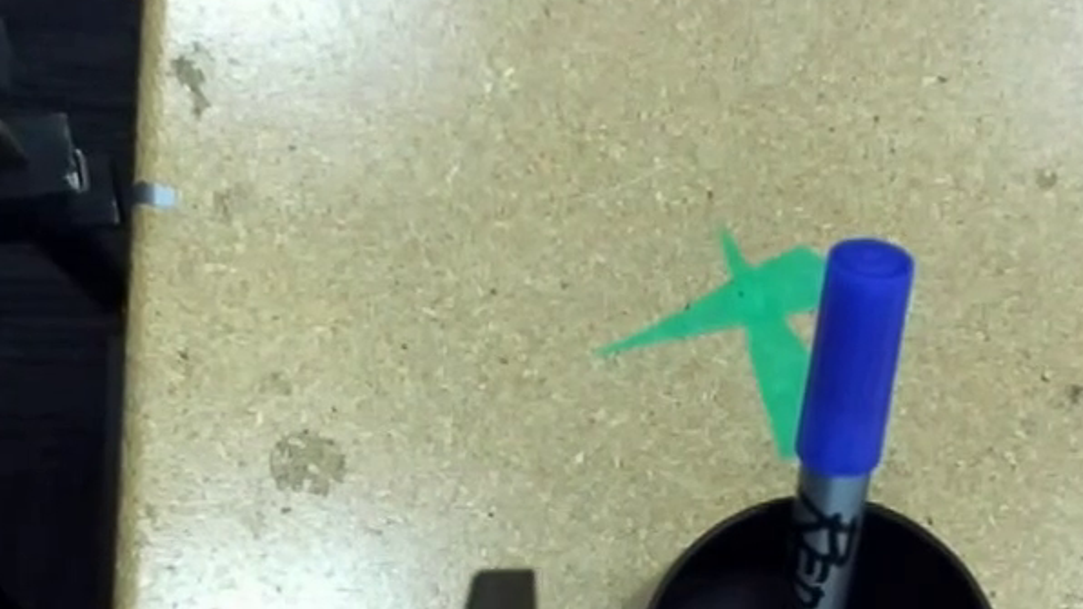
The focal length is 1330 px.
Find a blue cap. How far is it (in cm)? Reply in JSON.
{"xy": [871, 268], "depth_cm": 22.7}
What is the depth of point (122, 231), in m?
0.390
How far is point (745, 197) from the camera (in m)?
0.409
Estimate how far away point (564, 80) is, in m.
0.407
